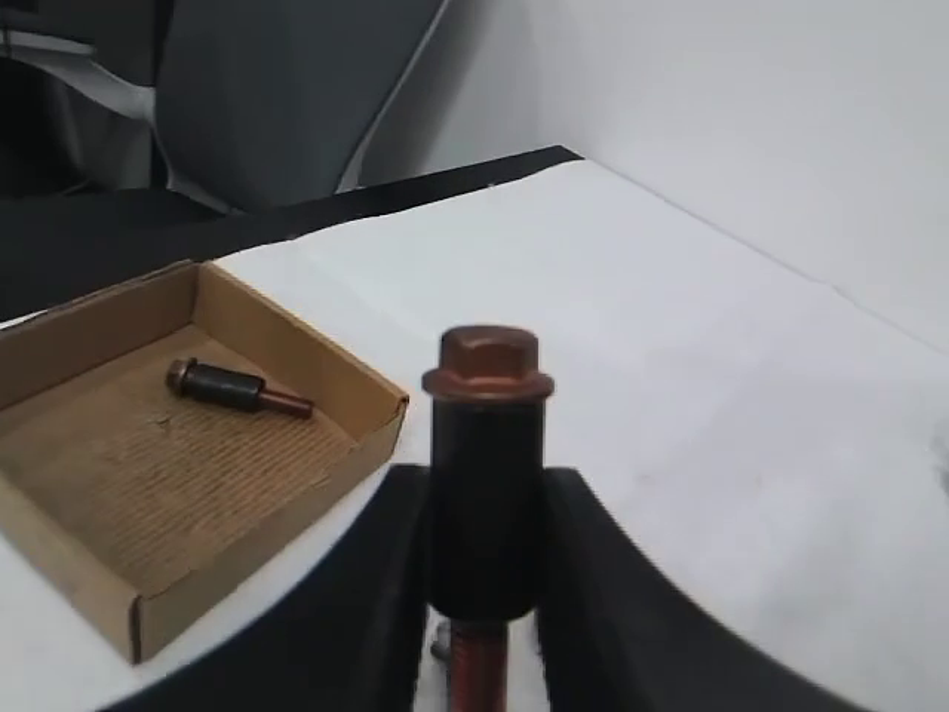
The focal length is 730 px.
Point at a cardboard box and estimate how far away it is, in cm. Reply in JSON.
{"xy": [89, 583], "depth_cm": 25.9}
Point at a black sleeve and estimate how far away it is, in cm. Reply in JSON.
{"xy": [488, 447], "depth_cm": 10.7}
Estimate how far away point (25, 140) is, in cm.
165.4
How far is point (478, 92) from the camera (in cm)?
84.7
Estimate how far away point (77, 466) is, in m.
0.327
